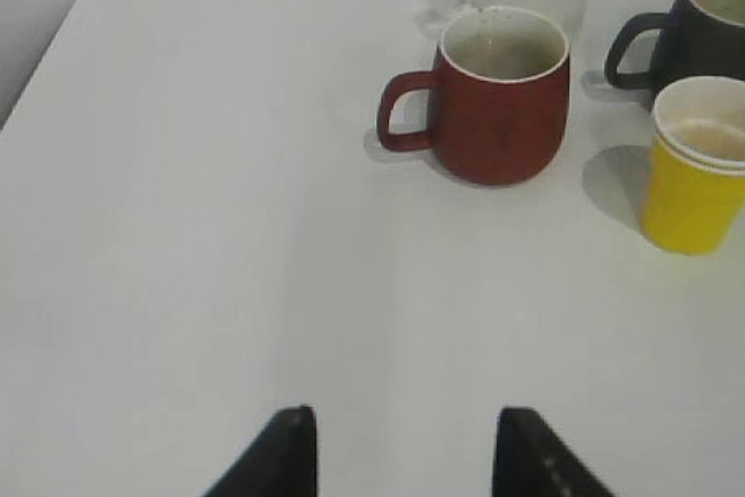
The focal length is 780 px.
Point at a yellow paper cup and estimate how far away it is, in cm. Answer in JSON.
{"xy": [710, 166], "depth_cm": 39.8}
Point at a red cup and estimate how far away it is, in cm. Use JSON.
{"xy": [489, 95], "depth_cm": 44.5}
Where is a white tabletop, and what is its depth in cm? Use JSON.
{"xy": [166, 222], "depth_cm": 47.7}
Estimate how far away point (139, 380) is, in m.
0.401
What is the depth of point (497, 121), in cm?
45.5
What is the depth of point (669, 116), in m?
0.436
